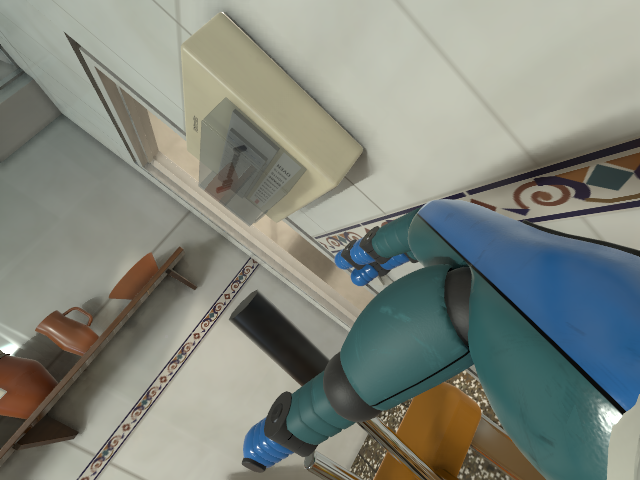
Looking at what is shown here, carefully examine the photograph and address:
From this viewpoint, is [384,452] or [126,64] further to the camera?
[384,452]

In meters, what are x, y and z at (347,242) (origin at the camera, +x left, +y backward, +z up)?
(-0.066, -0.746, -0.006)

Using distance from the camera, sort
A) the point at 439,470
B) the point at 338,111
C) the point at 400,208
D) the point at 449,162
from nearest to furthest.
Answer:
the point at 439,470 < the point at 449,162 < the point at 338,111 < the point at 400,208

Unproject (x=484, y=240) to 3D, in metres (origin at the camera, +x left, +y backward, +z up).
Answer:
(-0.044, -0.082, 0.000)

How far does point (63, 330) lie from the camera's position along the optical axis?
4.317 feet

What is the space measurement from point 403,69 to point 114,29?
56.3 cm

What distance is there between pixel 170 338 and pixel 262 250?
673 millimetres

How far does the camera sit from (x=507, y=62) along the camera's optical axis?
0.793 feet

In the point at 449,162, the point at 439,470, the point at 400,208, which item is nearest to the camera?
the point at 439,470

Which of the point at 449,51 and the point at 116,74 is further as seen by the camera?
the point at 116,74

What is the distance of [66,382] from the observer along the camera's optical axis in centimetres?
122.6

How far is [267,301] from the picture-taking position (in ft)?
0.710

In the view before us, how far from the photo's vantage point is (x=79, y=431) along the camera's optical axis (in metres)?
1.461

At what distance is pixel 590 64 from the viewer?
21.4 cm

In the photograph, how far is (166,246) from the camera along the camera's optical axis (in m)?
1.678

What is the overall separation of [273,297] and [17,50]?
149.1cm

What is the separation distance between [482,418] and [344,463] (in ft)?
6.624

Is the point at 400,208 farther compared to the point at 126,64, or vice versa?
the point at 126,64

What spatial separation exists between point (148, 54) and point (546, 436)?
2.355 feet

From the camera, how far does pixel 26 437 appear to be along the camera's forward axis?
1237 mm

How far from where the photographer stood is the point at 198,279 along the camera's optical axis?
172.2cm

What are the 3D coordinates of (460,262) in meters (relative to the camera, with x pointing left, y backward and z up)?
(-0.039, -0.086, -0.006)

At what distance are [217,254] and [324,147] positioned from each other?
1511 millimetres
